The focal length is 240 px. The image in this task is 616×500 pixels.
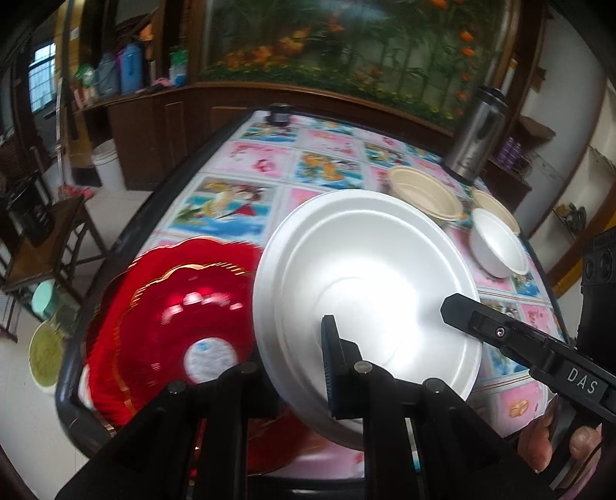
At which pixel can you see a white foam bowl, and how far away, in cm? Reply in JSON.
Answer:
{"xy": [500, 245], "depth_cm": 34.9}

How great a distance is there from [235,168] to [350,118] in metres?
1.082

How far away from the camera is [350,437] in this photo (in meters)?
0.071

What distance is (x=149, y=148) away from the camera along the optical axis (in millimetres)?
1136

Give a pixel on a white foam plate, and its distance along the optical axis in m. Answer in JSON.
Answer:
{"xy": [365, 269], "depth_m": 0.142}

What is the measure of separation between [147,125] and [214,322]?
146.8 centimetres

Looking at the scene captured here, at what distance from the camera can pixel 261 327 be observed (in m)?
0.082

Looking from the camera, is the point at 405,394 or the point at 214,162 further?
the point at 214,162

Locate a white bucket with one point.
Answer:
(109, 165)

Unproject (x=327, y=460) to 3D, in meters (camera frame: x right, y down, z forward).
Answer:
(0.018, 0.162, 0.140)

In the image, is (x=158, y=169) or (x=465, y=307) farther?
(x=158, y=169)

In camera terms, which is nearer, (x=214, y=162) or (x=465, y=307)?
(x=465, y=307)

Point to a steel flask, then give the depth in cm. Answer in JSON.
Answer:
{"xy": [477, 134], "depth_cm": 42.5}

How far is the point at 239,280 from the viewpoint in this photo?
0.209 m

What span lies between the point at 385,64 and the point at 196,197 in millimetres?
1342

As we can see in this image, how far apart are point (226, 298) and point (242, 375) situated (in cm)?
14.4

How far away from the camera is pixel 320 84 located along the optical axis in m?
1.063

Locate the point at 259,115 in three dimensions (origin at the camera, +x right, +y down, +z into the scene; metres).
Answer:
(-0.131, -0.411, 0.573)

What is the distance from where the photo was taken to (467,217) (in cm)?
42.4

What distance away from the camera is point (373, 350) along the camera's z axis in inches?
5.10

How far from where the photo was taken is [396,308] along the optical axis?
14.2 centimetres
